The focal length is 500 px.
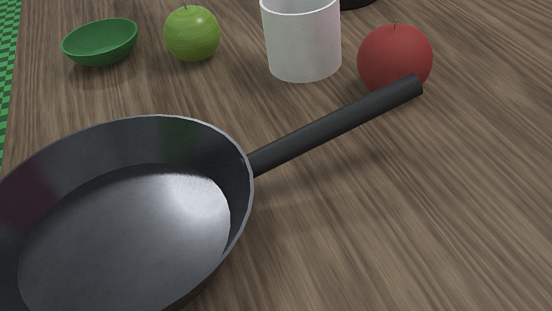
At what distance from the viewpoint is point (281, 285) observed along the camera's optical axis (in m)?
0.387

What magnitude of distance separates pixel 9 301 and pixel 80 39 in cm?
42.5

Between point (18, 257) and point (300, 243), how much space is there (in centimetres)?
24.5

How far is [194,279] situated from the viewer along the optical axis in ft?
1.299

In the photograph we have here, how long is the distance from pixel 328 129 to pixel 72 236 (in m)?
0.246

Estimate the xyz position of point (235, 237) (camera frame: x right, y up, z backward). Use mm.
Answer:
(-30, -61, -369)

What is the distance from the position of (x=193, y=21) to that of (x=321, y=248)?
341 mm

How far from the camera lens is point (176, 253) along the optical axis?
0.417 meters

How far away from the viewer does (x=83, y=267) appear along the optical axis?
0.418 m

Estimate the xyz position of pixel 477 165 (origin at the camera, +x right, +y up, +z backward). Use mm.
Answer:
(184, -9, -458)

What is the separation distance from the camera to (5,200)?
0.447 meters

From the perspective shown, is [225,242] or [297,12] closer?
[225,242]

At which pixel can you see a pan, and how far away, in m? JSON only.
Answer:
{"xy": [143, 207], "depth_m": 0.462}

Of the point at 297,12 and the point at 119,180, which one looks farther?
the point at 297,12

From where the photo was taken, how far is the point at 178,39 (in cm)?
61.4

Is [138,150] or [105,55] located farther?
[105,55]

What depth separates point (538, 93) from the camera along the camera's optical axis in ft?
1.721

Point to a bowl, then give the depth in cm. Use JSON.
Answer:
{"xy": [101, 41], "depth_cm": 71.6}

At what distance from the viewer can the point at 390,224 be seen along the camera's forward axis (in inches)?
16.49
